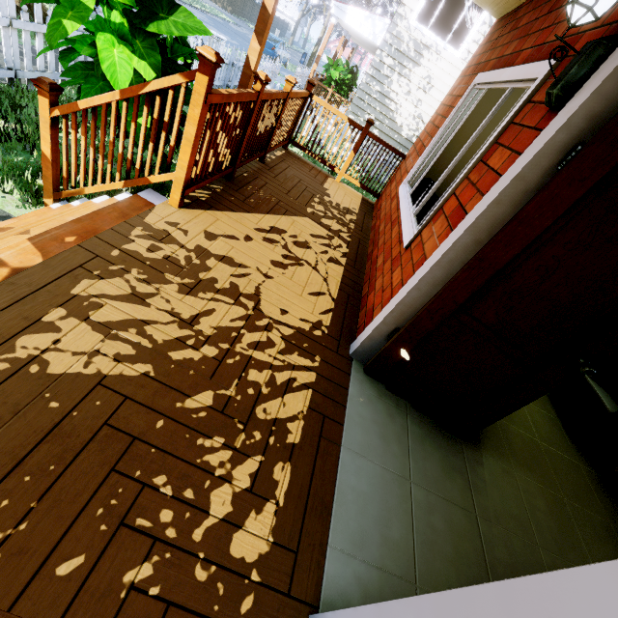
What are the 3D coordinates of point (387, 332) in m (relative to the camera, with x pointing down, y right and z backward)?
(0.17, 0.57, -2.22)

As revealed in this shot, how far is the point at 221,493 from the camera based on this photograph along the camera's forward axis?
4.50ft

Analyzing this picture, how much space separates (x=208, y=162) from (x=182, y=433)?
2.41 m

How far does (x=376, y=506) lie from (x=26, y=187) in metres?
4.20

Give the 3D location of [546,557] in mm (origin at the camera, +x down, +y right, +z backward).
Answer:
(1589, 1515, -1975)

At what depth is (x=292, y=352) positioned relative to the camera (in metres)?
2.16

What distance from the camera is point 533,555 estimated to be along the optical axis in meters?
1.94

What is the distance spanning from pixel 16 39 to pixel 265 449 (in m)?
6.14

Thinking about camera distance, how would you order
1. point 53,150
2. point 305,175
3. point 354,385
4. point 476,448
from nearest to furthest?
point 354,385 → point 476,448 → point 53,150 → point 305,175

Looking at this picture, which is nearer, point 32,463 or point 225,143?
point 32,463

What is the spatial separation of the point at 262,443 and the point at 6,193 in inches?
137

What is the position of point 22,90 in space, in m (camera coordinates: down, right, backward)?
(-2.92, -3.82, -4.12)

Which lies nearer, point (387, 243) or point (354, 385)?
point (354, 385)

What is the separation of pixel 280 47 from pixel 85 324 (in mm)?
27587

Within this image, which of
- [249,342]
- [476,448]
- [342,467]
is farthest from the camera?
[476,448]

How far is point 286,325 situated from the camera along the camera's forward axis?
2.32 metres

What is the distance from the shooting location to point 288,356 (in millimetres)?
2117

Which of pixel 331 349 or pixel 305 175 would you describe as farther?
pixel 305 175

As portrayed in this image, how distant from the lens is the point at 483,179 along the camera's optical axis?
1938 mm

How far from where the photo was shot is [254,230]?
3061mm

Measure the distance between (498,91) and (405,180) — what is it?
2127 mm

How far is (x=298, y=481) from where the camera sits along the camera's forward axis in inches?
61.8

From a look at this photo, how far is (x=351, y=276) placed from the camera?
3.34 metres
